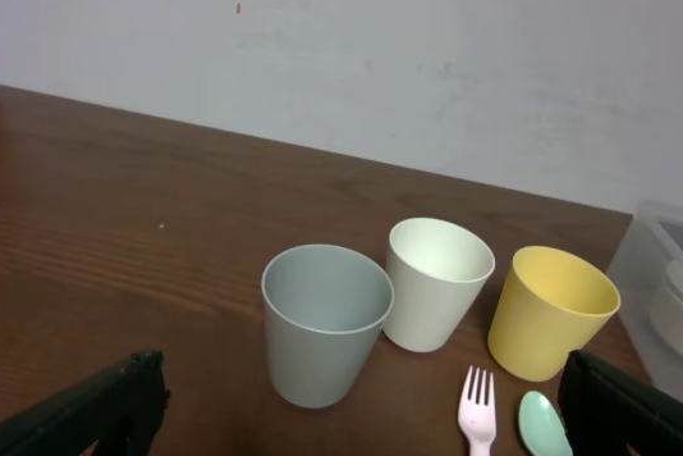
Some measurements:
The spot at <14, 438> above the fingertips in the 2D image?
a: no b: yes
a
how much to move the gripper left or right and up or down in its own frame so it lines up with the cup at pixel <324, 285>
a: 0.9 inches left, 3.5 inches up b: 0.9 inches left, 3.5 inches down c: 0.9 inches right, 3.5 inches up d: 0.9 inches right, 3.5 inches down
b
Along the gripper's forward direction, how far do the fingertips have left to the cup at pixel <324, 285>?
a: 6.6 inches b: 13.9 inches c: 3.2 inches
a
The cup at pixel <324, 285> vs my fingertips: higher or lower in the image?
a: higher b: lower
a
